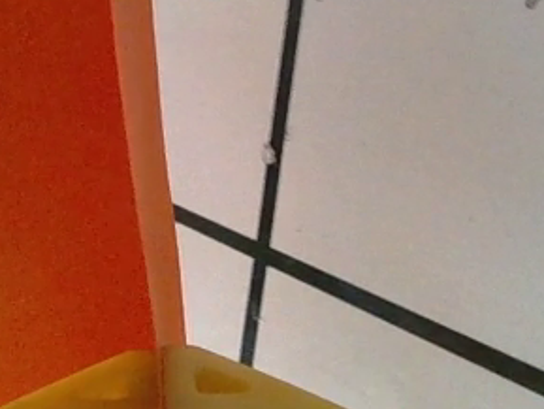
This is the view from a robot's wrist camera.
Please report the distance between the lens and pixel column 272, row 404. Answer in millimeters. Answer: Maybe 78mm.
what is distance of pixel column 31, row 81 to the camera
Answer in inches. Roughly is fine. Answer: 3in from the camera.
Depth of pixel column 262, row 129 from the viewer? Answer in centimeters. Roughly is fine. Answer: The depth is 15cm.
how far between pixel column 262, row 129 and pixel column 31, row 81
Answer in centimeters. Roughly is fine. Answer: Looks like 7cm.
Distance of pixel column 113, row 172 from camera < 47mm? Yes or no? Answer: No
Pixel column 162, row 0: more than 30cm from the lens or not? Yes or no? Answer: No
